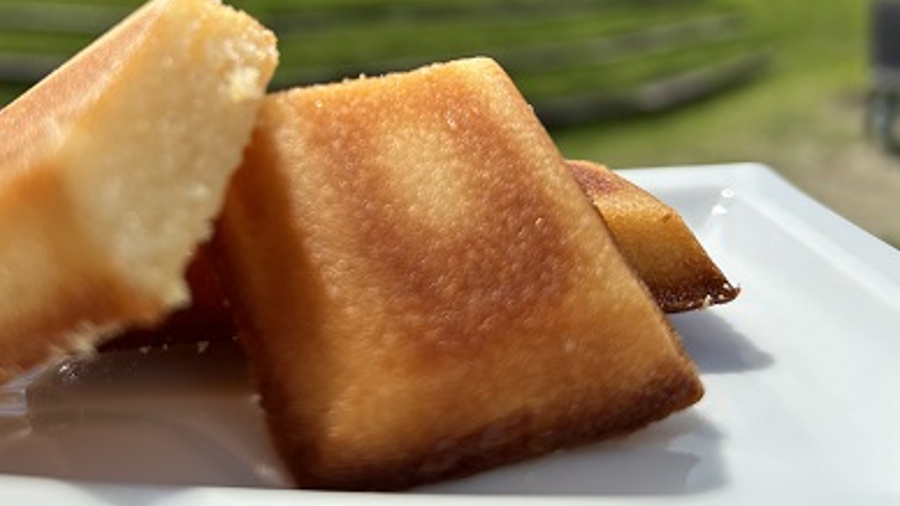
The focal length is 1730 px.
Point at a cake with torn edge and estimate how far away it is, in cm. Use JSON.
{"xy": [56, 217], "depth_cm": 18.6}
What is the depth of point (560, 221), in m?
0.194
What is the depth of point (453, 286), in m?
0.190
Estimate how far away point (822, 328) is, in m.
0.200
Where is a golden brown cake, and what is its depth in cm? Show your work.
Location: (430, 286)
Endpoints: (249, 152), (629, 430)
Size in pixels = √((629 − 249)² + (430 − 152)²) = 471 px
Real size ≈ 5.2 cm
Distance from the camera = focal length × real size ÷ size in pixels = 1730 × 5.2 ÷ 471 = 19.1 cm
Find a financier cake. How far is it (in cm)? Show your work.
Location: (608, 198)
Endpoints: (103, 347), (697, 240)
Size in pixels = √((697 − 103)² + (347 − 240)²) = 604 px
Real size ≈ 7.1 cm
Distance from the camera = focal length × real size ÷ size in pixels = 1730 × 7.1 ÷ 604 = 20.3 cm
